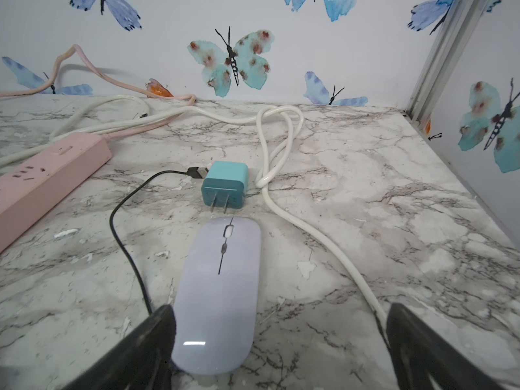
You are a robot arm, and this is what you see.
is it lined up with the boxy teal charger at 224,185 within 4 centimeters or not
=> No.
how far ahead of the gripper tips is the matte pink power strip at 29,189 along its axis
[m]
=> 0.114 meters.
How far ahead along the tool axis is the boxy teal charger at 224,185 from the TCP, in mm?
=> 134 millimeters.
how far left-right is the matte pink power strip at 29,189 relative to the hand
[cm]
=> Left: 22.4 centimeters.
